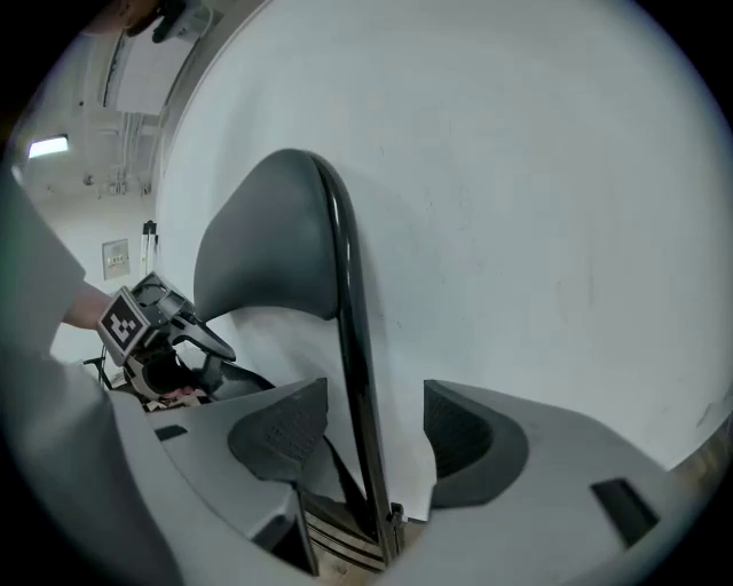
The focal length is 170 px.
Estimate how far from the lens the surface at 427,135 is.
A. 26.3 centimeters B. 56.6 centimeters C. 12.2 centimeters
C
